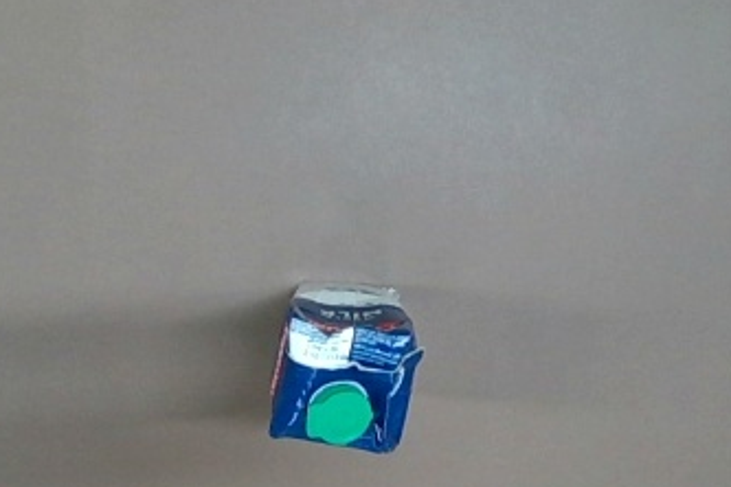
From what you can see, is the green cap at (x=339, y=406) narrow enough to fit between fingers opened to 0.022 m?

No.

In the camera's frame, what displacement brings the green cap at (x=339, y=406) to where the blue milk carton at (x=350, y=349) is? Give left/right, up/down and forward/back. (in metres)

0.01 to the right, then 0.03 up, then 0.00 back

